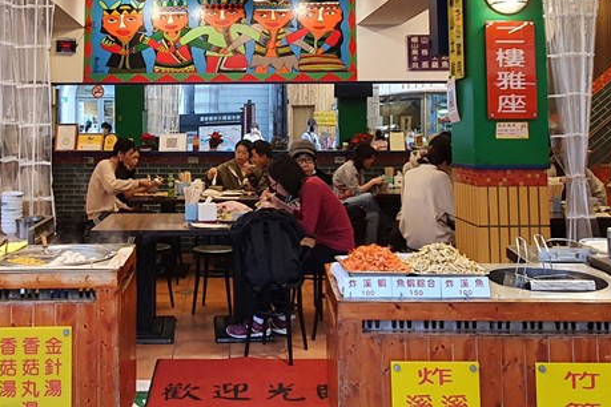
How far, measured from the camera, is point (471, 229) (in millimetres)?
5406

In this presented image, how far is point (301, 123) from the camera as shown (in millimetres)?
10151

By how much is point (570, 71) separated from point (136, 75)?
5929 millimetres

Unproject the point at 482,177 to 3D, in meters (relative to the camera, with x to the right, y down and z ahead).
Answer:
(1.44, -0.23, 5.30)

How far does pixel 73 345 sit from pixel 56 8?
248 inches

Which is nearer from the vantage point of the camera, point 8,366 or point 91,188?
point 8,366

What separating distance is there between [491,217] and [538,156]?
64 cm

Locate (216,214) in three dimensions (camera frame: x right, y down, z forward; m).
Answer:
(-0.83, 0.10, 5.38)

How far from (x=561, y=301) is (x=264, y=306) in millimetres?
2665

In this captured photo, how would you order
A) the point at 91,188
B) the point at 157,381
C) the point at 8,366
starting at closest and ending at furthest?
the point at 8,366
the point at 157,381
the point at 91,188

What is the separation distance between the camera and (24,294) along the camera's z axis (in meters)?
2.75

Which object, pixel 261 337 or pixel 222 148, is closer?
pixel 261 337

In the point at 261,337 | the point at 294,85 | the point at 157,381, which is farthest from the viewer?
the point at 294,85

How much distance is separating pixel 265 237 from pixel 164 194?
380cm

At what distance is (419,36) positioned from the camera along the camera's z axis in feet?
30.8

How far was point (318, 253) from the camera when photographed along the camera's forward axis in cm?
530

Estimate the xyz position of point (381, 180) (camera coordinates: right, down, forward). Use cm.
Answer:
(94, -33, 816)

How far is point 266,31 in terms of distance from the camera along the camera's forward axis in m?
9.04

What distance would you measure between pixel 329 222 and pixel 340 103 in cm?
460

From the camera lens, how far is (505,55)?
5.19 m

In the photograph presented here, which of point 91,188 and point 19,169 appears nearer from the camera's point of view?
point 19,169

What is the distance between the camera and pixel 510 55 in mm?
5201

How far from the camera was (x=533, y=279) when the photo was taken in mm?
3035
